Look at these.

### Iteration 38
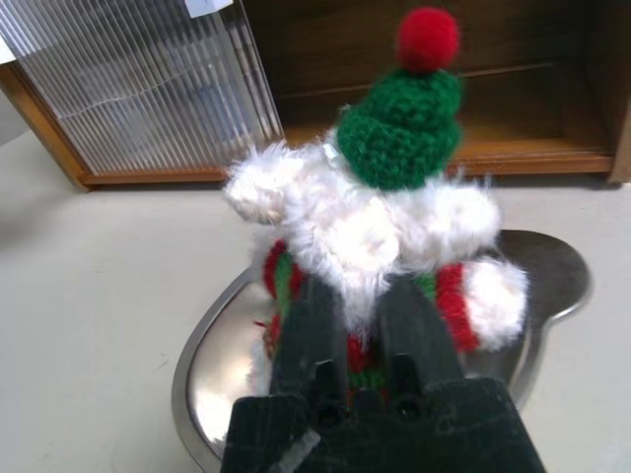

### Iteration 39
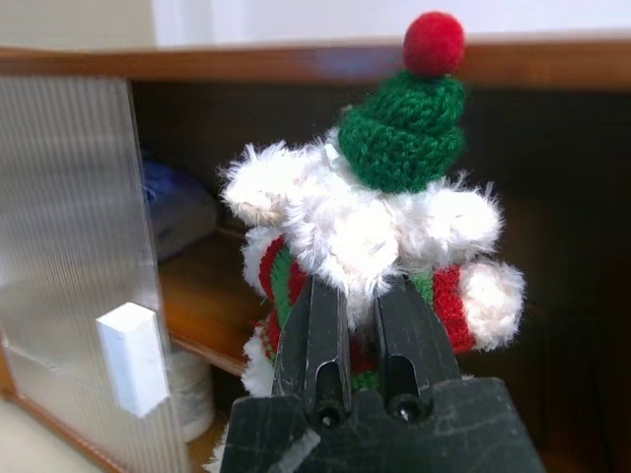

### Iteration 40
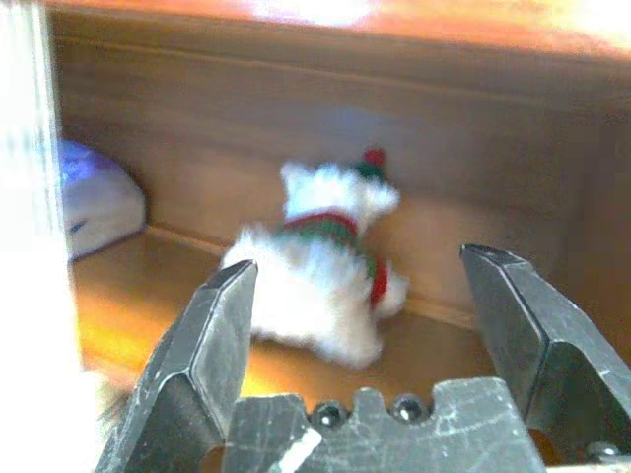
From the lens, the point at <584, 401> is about 3 inches away.
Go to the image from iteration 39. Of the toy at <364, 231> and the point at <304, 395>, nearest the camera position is the point at <304, 395>.
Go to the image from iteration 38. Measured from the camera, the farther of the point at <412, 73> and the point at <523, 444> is the point at <412, 73>.
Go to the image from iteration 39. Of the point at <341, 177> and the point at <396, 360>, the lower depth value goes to the point at <396, 360>.
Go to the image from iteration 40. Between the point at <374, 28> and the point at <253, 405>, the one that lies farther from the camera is the point at <374, 28>.
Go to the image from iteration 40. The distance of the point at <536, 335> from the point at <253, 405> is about 2 inches.
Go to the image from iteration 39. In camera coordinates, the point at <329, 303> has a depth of 3 inches.
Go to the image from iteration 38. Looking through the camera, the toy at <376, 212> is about 4 inches away.
